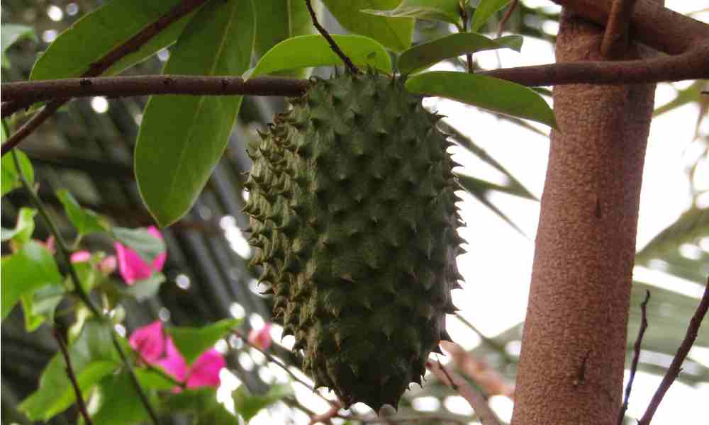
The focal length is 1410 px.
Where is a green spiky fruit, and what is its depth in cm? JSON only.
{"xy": [358, 234], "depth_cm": 74.4}
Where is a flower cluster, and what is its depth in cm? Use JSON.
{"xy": [173, 359], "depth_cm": 117.5}
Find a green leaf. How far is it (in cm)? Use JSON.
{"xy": [484, 93], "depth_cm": 75.3}
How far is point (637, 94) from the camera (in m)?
0.868
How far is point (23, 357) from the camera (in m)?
1.535
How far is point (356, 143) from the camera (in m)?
0.761
